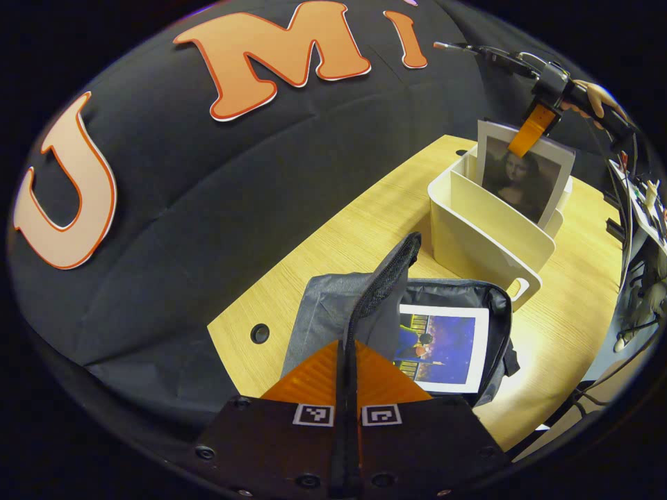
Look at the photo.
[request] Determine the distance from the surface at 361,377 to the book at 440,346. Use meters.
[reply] 0.271 m
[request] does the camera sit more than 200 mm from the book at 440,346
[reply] Yep
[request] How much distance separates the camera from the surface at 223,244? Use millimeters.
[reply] 424 mm
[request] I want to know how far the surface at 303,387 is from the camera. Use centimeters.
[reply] 8.4 cm
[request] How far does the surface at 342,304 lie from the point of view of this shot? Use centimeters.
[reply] 41.4 cm
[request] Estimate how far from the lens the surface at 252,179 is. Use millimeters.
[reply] 380 mm
